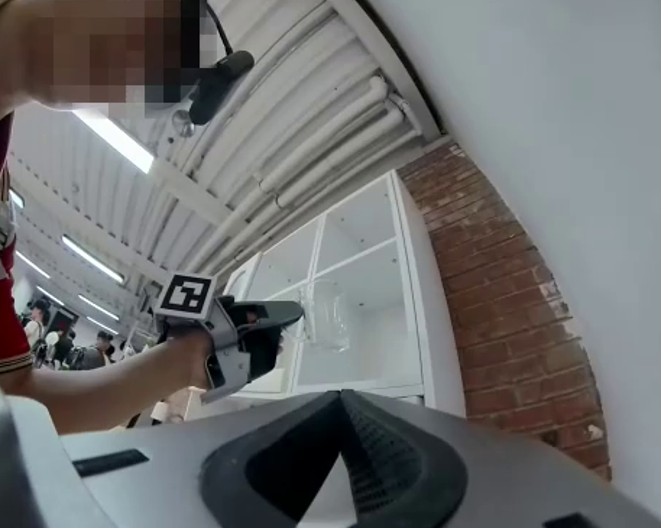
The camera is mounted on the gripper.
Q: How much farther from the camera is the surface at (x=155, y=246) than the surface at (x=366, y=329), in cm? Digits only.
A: 196.9
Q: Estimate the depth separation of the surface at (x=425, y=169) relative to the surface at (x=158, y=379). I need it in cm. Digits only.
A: 91.2
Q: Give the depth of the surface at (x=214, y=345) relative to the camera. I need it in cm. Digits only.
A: 22.2
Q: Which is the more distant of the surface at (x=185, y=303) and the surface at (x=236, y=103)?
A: surface at (x=236, y=103)
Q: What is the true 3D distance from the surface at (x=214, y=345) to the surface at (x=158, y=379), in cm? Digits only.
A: 8.0
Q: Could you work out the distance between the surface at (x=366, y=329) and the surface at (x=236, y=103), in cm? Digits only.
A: 176.1
